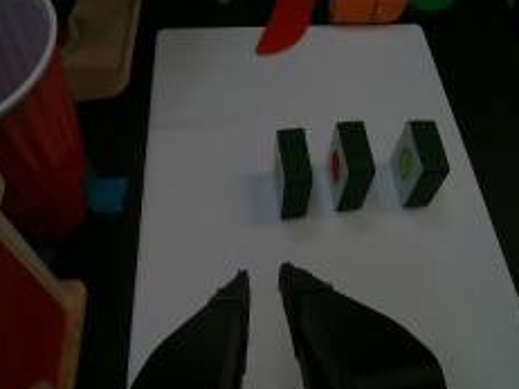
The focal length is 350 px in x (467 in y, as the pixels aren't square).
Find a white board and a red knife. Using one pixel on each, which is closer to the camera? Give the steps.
White board: at (439, 270), depth ≈ 23.2 cm
Red knife: at (290, 16), depth ≈ 32.2 cm
Comparison: 23.2 < 32.2
Answer: white board
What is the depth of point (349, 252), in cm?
23.5
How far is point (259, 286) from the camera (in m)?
0.225
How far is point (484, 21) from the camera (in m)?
0.331
